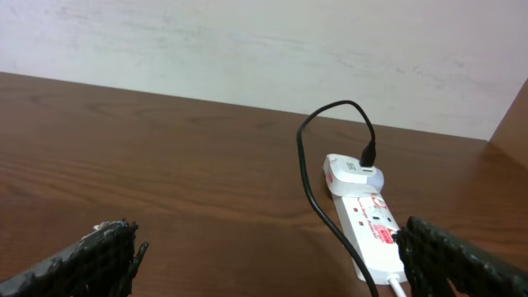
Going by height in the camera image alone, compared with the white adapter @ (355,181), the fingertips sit lower.
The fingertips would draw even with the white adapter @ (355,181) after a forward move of 22 centimeters.
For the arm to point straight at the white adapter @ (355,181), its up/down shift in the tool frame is 11 centimeters down.
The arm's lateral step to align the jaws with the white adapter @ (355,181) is 12 centimeters right.
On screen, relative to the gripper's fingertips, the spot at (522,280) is lower.
